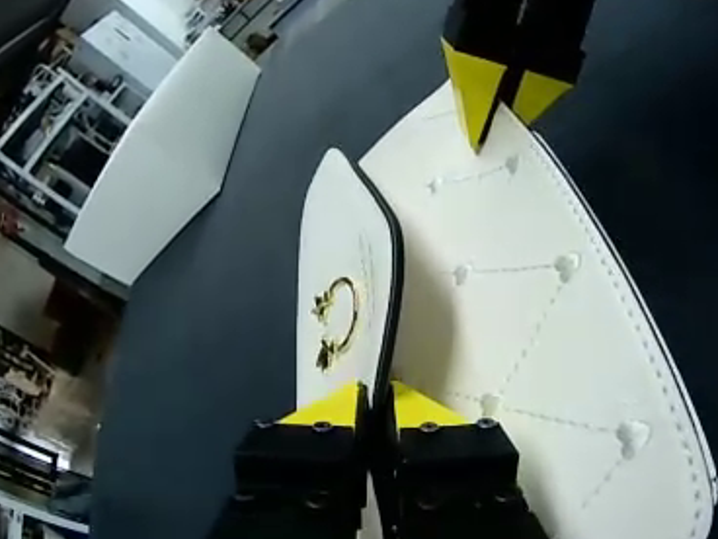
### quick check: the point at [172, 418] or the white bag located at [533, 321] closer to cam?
The white bag located at [533, 321], it seems.

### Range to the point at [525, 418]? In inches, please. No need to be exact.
About 4 inches from the camera.

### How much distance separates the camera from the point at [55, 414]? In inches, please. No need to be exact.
The depth is 136 inches.

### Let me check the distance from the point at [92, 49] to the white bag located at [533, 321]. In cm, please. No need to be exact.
Best guess: 496 centimetres.

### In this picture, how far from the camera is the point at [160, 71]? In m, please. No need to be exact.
Depth: 4.06 metres.

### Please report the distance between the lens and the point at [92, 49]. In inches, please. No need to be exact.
131 inches from the camera.

